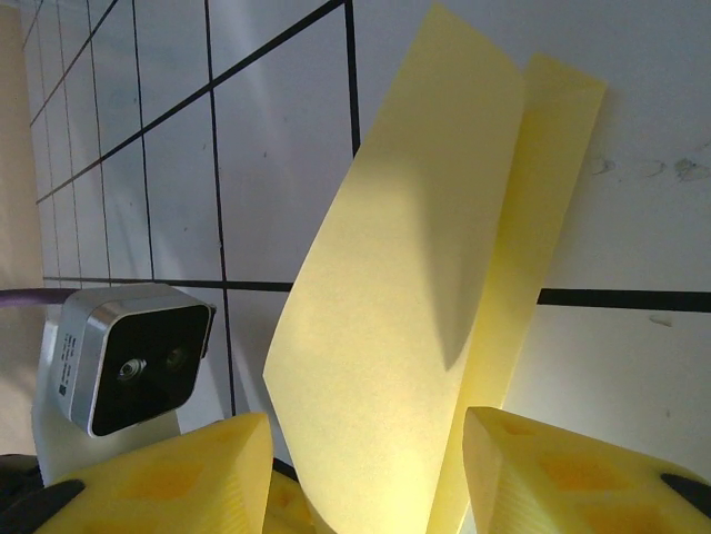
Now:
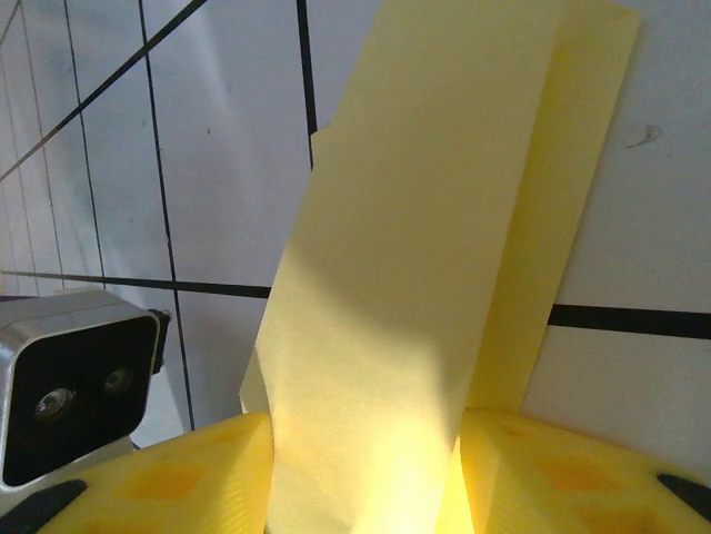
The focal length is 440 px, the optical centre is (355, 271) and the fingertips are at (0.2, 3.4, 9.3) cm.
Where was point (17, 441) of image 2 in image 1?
[104, 398]
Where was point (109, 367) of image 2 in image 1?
[171, 346]
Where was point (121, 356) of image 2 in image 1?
[180, 337]
